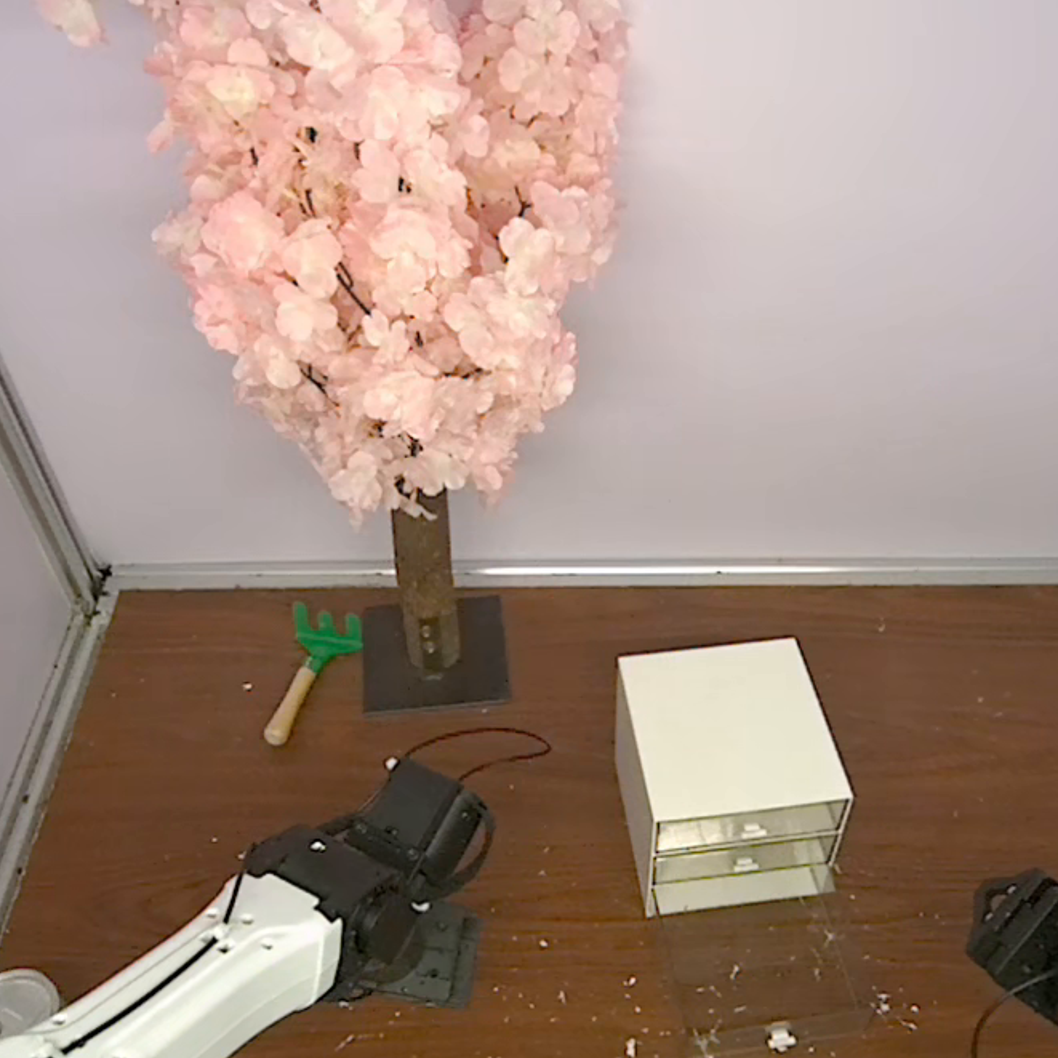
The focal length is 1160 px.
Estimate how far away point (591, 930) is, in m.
0.97
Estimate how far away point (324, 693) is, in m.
1.14
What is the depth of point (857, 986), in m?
0.93
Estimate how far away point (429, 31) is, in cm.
63.9
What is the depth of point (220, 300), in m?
0.77
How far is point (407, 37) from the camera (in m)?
0.63
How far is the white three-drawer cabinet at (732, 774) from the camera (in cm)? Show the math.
Real size ≈ 17.0 cm
Edge pixels: (625, 787), (840, 760)
Size in pixels = sqrt((840 - 625)^2 + (787 - 760)^2) = 217 px
Distance from the camera = focal length * real size / size in pixels = 1160 * 17.0 / 217 = 90.9 cm
